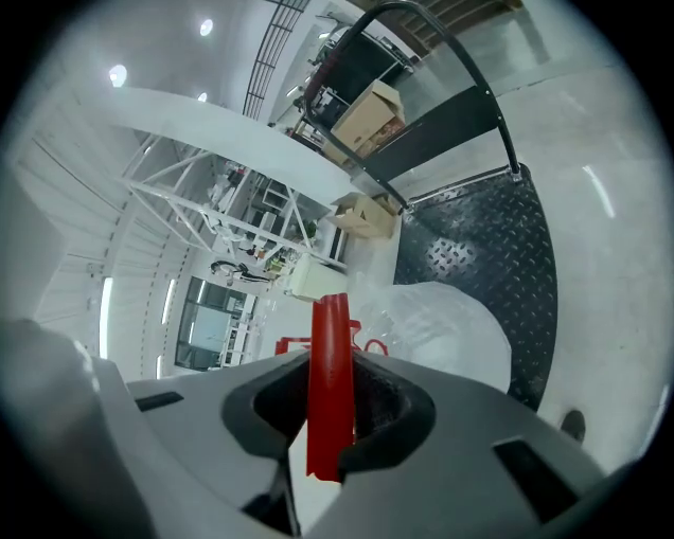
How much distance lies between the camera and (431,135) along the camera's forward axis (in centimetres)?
36.7

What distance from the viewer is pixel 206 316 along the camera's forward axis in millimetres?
4496

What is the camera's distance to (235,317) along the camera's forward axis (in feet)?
16.212

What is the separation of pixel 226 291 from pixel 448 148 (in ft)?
20.469

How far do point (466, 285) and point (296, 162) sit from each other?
3.942ft

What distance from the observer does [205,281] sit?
4540 mm

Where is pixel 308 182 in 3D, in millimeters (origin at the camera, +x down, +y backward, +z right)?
(-634, -1070, -202)

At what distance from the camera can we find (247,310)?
474.4cm

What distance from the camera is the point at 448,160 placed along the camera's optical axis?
0.753 meters

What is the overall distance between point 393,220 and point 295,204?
29.49 inches

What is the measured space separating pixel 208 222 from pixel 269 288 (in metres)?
3.224

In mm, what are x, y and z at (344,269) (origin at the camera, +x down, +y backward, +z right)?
(0, -1403, 70)

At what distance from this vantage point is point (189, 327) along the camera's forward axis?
4.149 metres

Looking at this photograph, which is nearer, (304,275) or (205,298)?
(304,275)

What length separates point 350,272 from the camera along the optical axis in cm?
133.6

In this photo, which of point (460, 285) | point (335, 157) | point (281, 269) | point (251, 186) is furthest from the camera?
point (281, 269)

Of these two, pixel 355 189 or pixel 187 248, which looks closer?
pixel 355 189
